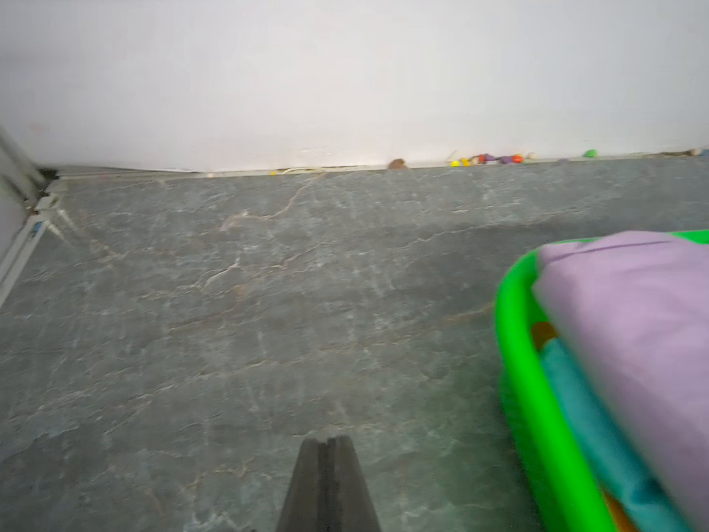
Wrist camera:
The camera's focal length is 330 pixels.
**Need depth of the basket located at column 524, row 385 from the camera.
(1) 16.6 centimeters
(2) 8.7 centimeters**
1

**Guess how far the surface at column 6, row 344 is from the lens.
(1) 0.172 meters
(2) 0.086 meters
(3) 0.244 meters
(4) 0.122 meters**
3

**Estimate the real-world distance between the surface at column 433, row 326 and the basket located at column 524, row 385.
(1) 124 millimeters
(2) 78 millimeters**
1

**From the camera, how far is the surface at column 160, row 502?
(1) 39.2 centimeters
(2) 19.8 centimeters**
2

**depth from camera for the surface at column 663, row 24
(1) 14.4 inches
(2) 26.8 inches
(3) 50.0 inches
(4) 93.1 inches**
1

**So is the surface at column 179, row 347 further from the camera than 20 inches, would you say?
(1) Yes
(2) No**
2

